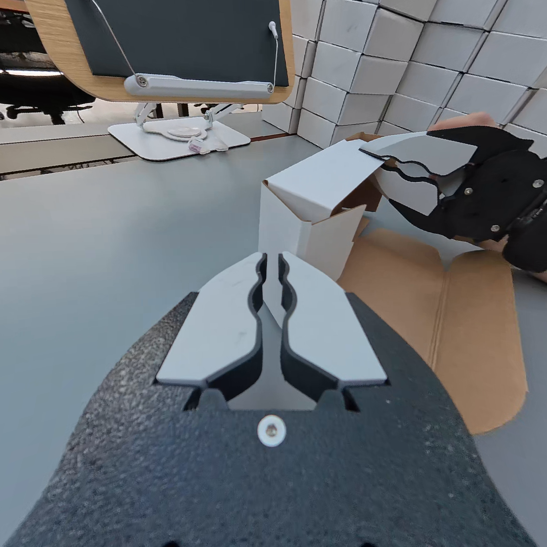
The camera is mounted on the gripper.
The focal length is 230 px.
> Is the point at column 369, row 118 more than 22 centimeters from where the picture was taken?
yes
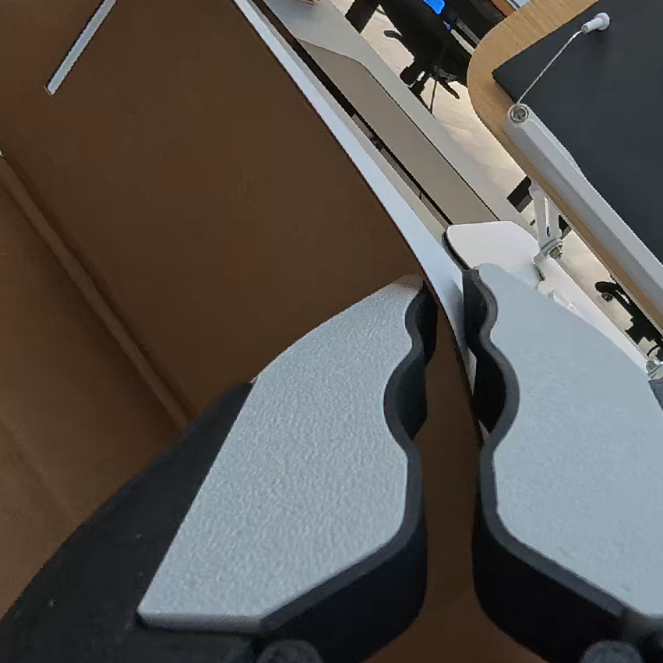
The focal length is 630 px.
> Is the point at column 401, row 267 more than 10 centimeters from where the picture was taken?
yes
